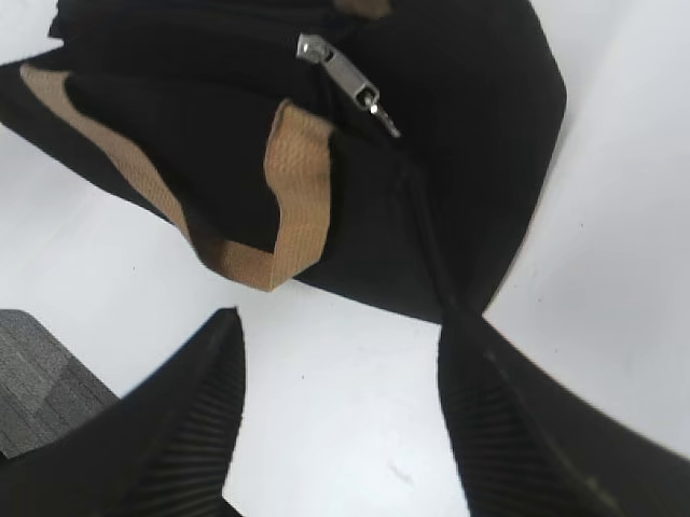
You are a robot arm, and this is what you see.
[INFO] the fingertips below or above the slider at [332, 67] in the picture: below
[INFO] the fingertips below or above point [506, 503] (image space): above
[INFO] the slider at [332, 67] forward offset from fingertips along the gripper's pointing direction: 98 mm
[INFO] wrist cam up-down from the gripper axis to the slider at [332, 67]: 51 mm up
